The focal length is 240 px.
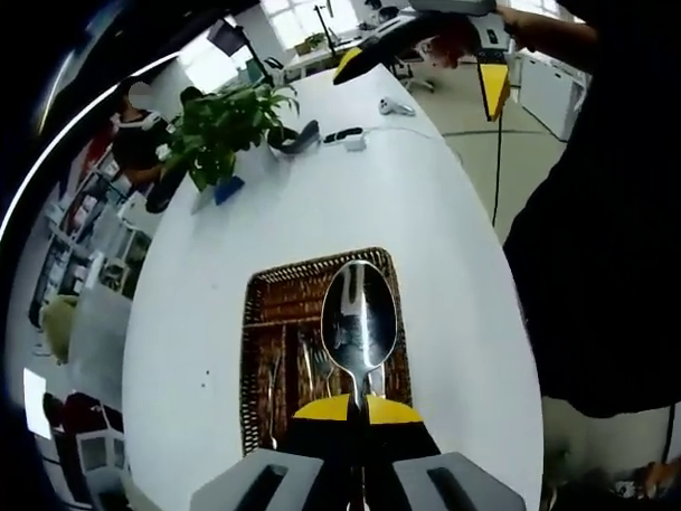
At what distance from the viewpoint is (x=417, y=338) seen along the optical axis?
0.309 metres

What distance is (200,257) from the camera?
0.586 m

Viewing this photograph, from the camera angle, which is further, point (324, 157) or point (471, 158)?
point (471, 158)

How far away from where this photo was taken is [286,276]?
1.348ft

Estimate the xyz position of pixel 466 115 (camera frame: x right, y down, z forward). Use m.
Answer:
(1.114, -1.341, 1.683)

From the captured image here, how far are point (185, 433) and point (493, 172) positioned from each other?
76.48 inches

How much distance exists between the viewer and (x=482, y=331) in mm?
280

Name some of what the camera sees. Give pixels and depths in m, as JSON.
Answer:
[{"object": "steel spoon", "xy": [358, 327], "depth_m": 0.117}, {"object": "brown wicker cutlery tray", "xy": [266, 327], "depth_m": 0.356}]

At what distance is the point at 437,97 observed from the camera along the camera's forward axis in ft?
6.491

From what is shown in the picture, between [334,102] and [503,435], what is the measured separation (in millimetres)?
1117

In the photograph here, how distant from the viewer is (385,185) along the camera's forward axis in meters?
0.482

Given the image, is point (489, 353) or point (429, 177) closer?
point (489, 353)

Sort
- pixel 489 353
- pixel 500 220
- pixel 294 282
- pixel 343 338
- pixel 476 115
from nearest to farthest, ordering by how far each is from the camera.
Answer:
pixel 343 338
pixel 489 353
pixel 294 282
pixel 500 220
pixel 476 115

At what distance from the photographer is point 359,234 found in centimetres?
43.5

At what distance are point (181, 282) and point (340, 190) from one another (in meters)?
0.509

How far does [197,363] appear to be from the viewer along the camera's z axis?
0.415 m

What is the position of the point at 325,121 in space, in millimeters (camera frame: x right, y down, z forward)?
(-60, -479, 745)

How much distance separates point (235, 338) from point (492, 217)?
1334mm
